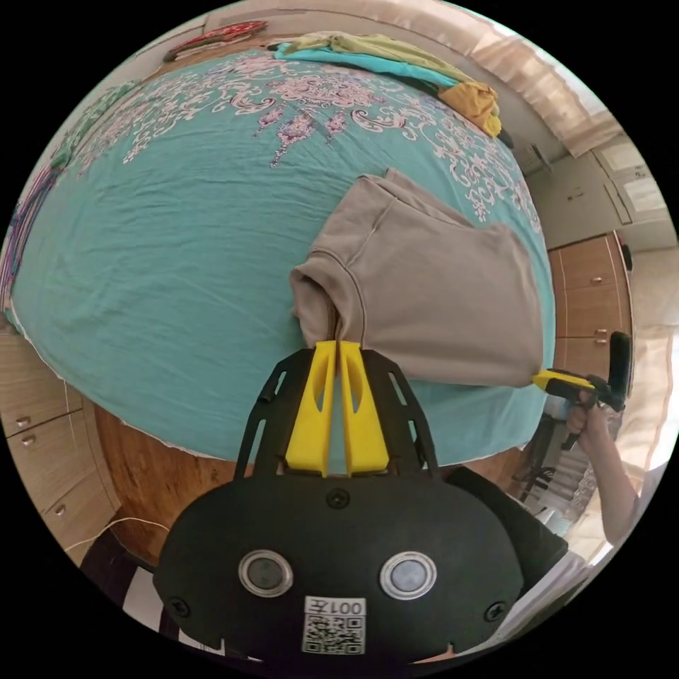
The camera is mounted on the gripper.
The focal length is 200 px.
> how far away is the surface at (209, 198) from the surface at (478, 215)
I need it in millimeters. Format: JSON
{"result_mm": 418}
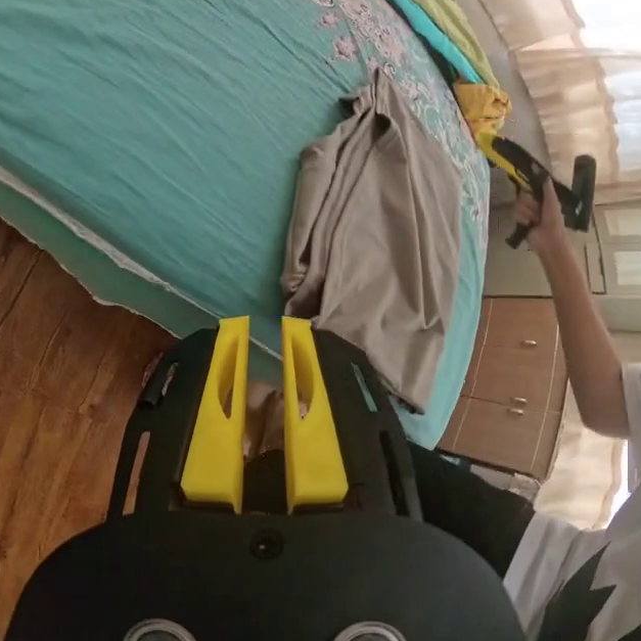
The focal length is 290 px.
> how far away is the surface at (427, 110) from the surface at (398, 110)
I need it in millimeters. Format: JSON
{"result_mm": 237}
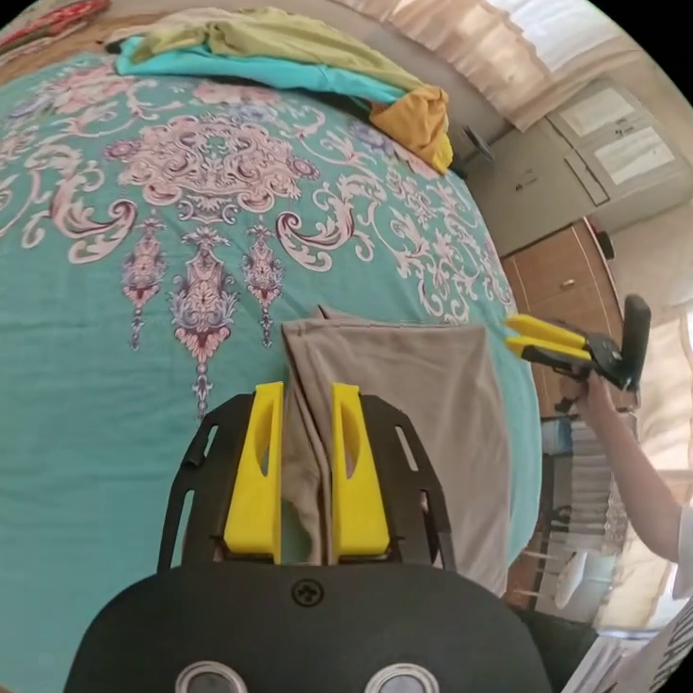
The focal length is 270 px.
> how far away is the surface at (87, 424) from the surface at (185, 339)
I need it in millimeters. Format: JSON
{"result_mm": 104}
